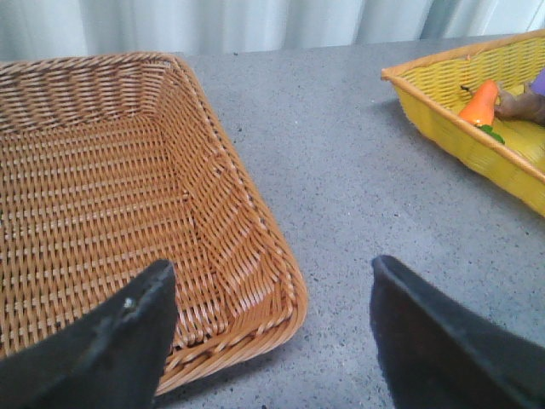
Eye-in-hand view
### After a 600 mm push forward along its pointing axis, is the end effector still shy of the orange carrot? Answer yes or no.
no

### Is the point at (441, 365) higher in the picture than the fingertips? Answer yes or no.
No.

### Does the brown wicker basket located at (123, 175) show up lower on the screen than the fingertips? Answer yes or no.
No.

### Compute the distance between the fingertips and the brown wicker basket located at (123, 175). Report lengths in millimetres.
294 mm in a straight line.

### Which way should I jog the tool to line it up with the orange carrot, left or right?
For the orange carrot, it's right.

